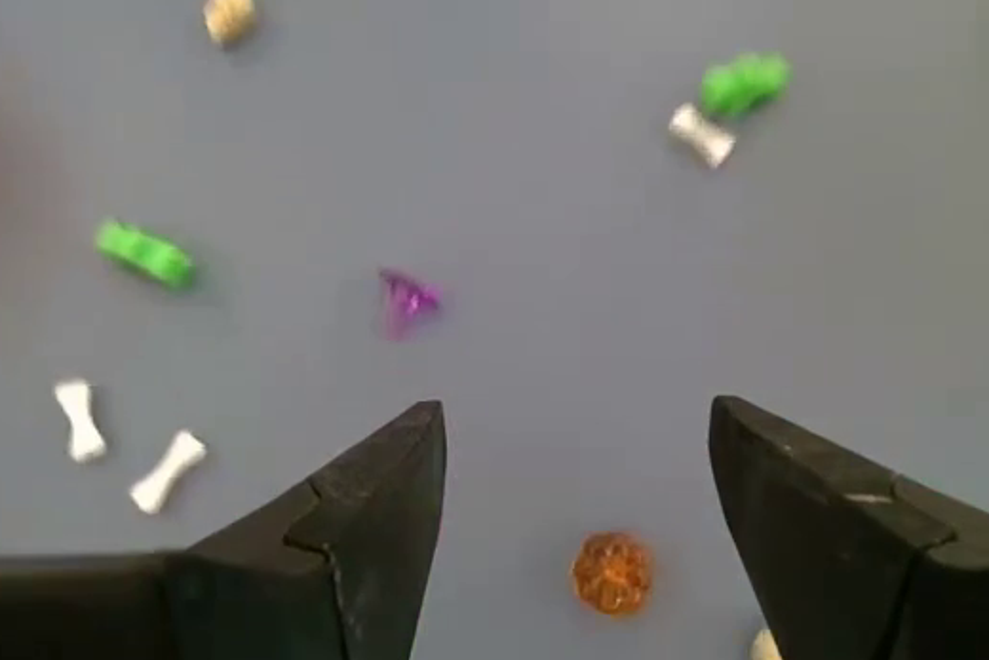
> To shift a zoomed-in viewing window from the purple trinket @ [407, 301] over to the orange pumpkin @ [613, 573], would the window move left or right?
Right.
> If I'm facing the camera, should I look to my right or left of the purple trinket @ [407, 301] to find the orange pumpkin @ [613, 573]?
Left.
